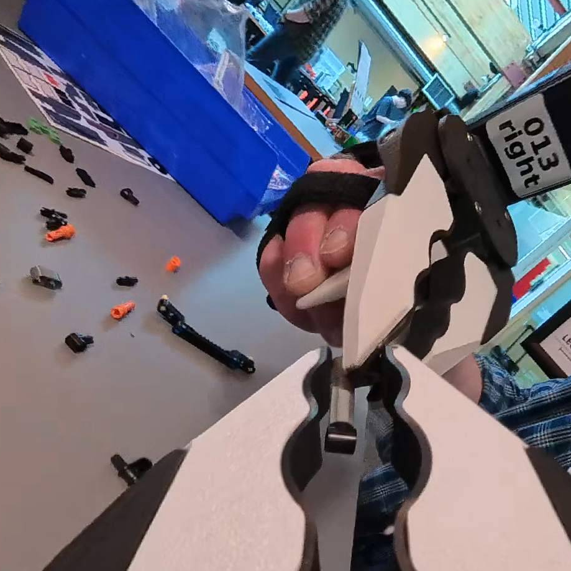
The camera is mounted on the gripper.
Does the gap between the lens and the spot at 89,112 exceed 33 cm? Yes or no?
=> yes
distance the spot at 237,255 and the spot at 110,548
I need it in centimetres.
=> ~51.1 cm
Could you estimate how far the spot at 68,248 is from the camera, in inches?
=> ~14.4 in
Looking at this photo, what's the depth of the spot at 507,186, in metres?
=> ~0.251 m
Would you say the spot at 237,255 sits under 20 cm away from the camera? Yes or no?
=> no
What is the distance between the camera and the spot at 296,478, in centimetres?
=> ~9.2 cm
